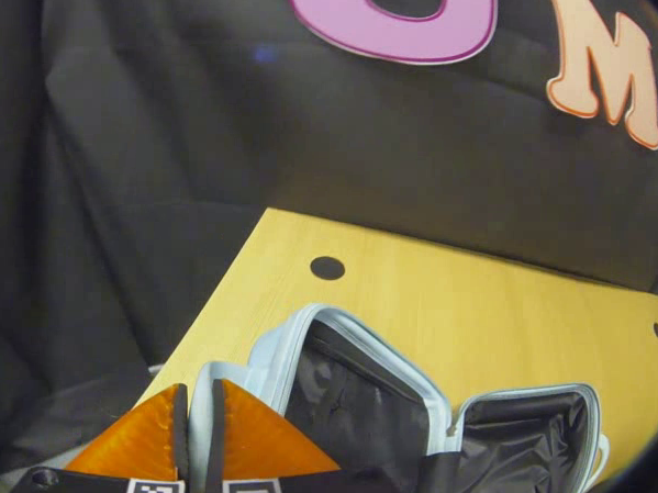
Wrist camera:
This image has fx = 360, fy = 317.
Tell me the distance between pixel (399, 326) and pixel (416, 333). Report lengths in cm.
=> Measured point to point, pixel (399, 326) and pixel (416, 333) are 3 cm apart.
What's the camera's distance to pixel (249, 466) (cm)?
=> From the lens, pixel (249, 466) is about 8 cm away.
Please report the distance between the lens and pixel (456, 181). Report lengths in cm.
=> From where the picture was taken, pixel (456, 181) is about 52 cm away.
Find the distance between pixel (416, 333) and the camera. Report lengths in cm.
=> In this image, the depth of pixel (416, 333) is roughly 45 cm.
